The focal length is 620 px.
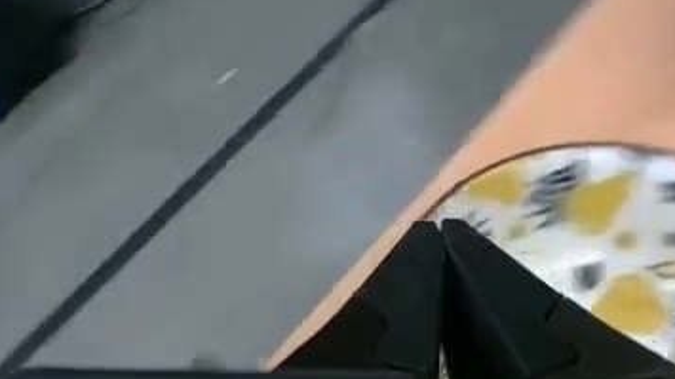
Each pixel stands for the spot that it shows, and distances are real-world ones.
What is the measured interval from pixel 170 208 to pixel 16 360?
22.19 inches

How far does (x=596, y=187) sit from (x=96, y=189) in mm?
2055

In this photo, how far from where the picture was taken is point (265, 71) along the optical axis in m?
2.074

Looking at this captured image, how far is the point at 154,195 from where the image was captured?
192.9 centimetres

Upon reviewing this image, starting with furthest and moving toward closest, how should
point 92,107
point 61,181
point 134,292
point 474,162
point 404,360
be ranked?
point 92,107, point 61,181, point 134,292, point 474,162, point 404,360

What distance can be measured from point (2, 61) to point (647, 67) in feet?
8.702

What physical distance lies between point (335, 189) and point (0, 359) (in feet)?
3.352

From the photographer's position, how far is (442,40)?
1836mm

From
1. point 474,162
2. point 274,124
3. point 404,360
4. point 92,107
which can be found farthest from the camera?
point 92,107

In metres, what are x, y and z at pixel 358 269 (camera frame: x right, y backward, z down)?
(0.010, -0.266, 0.034)

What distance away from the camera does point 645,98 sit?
0.847 feet

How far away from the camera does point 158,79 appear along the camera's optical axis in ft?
7.500

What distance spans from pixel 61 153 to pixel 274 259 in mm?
1063

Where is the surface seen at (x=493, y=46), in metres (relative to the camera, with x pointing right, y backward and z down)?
(0.455, -1.740, -0.415)

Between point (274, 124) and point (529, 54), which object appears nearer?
point (529, 54)

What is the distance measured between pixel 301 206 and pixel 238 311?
12.36 inches

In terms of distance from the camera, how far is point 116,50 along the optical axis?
2512mm

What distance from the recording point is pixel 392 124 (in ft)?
5.655

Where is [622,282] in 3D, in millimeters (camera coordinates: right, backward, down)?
(90, -189, 29)

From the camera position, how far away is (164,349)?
159.8 centimetres

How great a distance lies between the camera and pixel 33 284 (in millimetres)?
1902

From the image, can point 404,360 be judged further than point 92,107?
No

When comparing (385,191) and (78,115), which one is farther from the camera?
(78,115)
